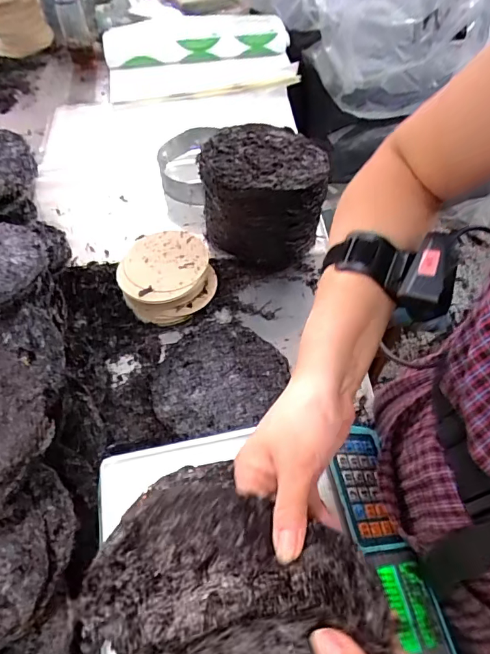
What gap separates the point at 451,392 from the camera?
354 millimetres

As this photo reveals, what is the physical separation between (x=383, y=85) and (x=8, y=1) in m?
1.160

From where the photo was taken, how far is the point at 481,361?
293 mm

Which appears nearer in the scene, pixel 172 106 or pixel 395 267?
pixel 395 267

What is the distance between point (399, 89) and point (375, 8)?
0.885 ft

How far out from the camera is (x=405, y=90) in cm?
160.2

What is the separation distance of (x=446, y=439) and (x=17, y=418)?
43.5cm

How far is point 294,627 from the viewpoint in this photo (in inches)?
10.28

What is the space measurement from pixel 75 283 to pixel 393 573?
67.3 centimetres

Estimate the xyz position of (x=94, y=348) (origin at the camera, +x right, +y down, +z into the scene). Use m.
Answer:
(-0.243, 0.035, 0.737)

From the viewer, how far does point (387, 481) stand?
0.462 metres

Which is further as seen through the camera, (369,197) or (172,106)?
(172,106)

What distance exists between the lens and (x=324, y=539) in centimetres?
28.7

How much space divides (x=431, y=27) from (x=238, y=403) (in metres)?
1.544

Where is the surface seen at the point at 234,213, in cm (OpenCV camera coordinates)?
(-1.6, -18.0, 72.3)

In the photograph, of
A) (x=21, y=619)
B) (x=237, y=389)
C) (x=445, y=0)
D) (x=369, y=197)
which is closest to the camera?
(x=369, y=197)

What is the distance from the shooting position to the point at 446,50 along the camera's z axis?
1.466 meters

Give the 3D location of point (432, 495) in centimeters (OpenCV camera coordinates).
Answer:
(15.7, 14.1, 38.1)

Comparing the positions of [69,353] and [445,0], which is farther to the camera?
[445,0]

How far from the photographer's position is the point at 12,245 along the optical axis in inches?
25.13

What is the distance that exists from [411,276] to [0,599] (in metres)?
0.501

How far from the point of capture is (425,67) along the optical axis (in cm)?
147.6

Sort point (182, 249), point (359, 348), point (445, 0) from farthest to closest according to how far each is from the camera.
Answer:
point (445, 0)
point (182, 249)
point (359, 348)
